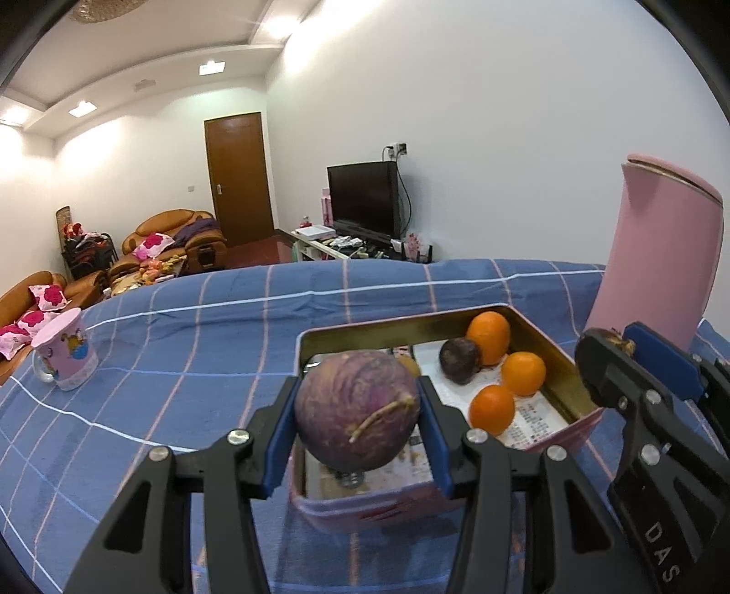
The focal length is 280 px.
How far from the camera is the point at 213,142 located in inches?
125.48

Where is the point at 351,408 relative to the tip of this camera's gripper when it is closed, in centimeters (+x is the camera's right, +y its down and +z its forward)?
(-0.2, -0.5, -4.7)

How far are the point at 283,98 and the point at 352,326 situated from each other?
12.432ft

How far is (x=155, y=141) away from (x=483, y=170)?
4254 millimetres

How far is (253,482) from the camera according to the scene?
0.061 m

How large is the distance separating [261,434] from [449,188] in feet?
4.677

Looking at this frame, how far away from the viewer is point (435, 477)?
74mm

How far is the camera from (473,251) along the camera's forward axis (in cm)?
125.3

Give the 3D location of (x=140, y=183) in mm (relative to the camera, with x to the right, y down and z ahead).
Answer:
(-3109, -1853, 2800)

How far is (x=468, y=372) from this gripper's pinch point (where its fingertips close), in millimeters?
122

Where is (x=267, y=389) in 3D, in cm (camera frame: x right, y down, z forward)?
(-8.0, 6.9, 23.5)

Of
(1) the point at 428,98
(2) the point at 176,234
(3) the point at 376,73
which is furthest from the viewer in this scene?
(2) the point at 176,234

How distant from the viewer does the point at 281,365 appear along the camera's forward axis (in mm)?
260

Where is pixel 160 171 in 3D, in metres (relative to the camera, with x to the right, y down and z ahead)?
(-2.824, -2.034, 2.909)

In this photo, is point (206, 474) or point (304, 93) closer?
point (206, 474)

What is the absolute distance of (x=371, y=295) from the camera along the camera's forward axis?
0.955 ft

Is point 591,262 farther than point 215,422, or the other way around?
point 591,262

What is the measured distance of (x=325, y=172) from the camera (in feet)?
7.690

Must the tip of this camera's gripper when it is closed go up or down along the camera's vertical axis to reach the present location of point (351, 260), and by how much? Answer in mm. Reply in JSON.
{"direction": "up", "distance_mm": 95}

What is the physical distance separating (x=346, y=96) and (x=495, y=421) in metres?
2.307

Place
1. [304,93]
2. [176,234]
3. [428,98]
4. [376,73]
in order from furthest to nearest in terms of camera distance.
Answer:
[176,234] > [304,93] > [376,73] > [428,98]

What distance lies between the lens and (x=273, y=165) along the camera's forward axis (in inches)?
143.68

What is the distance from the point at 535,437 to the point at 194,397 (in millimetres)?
291

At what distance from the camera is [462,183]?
1166mm

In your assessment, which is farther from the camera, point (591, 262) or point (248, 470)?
point (591, 262)

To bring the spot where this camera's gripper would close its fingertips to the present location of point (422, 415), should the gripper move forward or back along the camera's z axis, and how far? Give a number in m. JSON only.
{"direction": "back", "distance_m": 0.036}

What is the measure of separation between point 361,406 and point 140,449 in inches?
8.68
